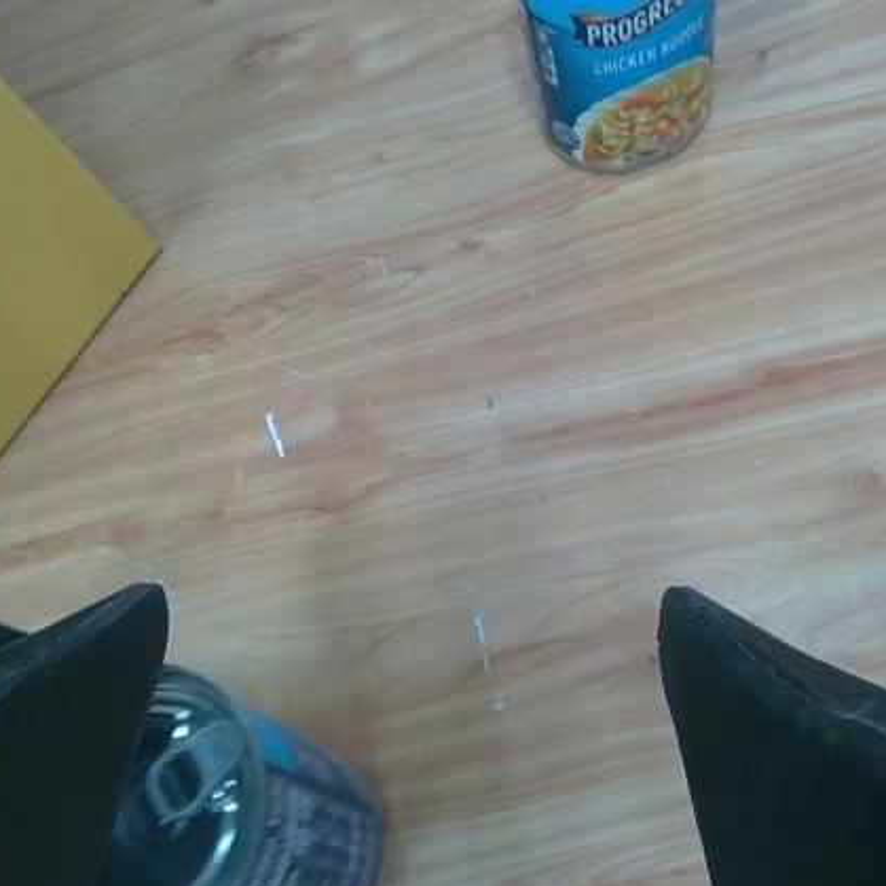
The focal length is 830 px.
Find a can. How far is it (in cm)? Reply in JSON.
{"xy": [622, 64], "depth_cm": 33.9}
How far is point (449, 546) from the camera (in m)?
0.363
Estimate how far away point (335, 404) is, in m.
0.402
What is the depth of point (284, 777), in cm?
24.7
